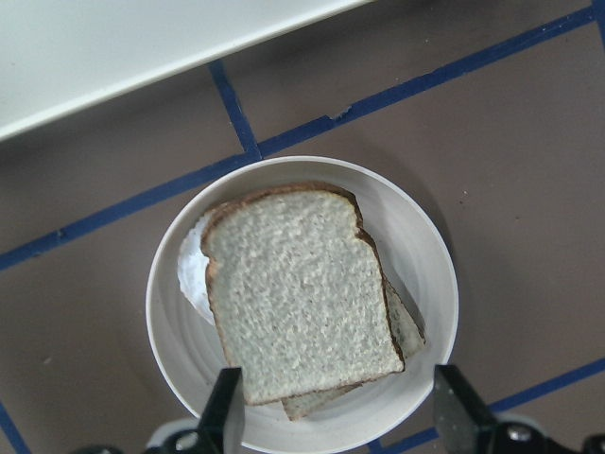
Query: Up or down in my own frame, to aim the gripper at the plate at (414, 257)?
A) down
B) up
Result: B) up
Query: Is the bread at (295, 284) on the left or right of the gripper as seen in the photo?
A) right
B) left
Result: B) left
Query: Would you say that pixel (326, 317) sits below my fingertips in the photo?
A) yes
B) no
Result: B) no
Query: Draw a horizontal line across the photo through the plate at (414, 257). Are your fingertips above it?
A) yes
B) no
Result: B) no
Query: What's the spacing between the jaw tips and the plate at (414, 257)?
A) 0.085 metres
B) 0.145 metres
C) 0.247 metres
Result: B) 0.145 metres
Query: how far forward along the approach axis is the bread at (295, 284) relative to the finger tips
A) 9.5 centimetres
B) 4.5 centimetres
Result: A) 9.5 centimetres
